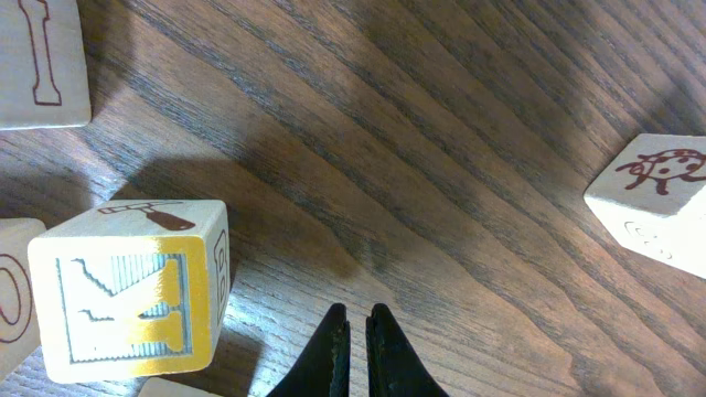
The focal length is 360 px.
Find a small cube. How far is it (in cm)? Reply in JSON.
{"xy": [645, 196], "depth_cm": 10.2}
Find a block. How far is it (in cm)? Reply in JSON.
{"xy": [128, 264], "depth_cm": 6.6}
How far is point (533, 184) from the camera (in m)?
0.115
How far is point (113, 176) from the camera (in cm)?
9.0
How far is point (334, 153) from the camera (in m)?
0.100
